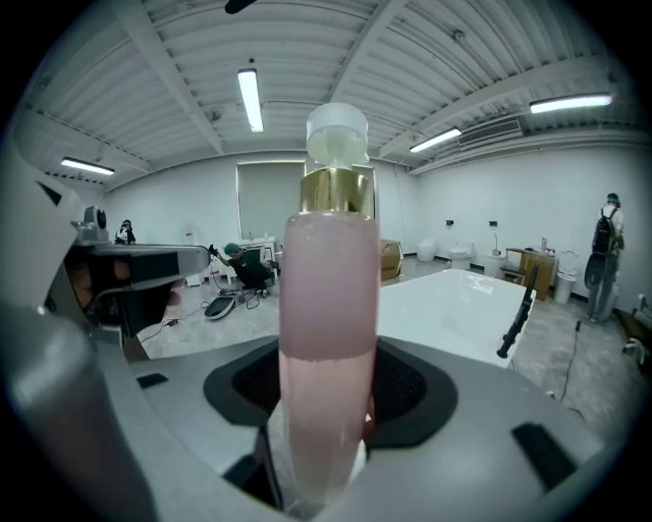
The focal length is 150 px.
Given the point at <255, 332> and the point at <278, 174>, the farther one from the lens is the point at <278, 174>.
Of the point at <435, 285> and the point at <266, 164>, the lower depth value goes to the point at <435, 285>.
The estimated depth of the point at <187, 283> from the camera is 2.69 m.
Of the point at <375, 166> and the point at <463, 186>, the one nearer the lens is the point at <463, 186>.
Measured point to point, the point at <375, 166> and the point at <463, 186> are 2.36 m apart.
